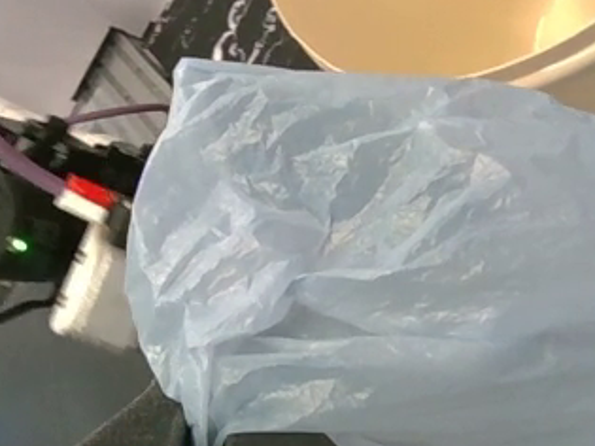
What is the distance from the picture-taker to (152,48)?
0.88 metres

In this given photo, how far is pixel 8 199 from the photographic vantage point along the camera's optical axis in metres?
0.38

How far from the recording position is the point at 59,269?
1.316ft

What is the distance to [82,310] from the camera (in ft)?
1.12

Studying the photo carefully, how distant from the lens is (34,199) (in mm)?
385

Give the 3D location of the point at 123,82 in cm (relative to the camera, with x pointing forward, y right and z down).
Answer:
(89.6, -19.1, -15.4)

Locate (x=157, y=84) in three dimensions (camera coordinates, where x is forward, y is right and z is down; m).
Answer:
(0.856, -0.147, -0.145)

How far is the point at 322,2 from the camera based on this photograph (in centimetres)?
39.0

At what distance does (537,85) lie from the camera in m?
0.29

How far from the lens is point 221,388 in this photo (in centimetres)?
10.8

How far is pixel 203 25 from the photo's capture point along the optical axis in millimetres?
824
